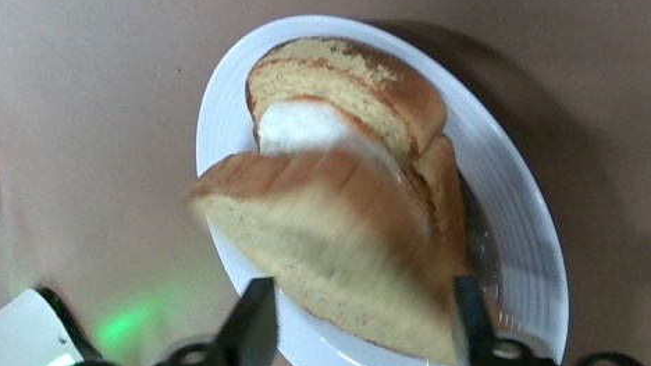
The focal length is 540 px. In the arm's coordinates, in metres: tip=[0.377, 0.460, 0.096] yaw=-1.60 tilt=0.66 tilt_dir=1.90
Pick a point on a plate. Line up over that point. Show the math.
Plate: at (515, 215)
Where the gripper would land: (464, 213)
Error right in the image ~ 0.019 m
Error up in the image ~ 0.004 m
Image right, in the arm's axes = (cos(yaw), sin(yaw)) = (cos(-1.60), sin(-1.60)) = (-0.029, -1.000)
Image up, in the arm's axes = (-sin(yaw), cos(yaw)) = (1.000, -0.029)
Move = error right * image right + error up * image up = 0.019 * (-0.029, -1.000) + 0.004 * (1.000, -0.029) = (0.003, -0.019) m
New position = tip + move = (0.377, 0.460) + (0.003, -0.019) = (0.380, 0.441) m
Distance to move = sqrt(0.003**2 + (-0.019)**2) = 0.019 m
Lined up already (within 0.02 m)? 0.019 < 0.02, so yes
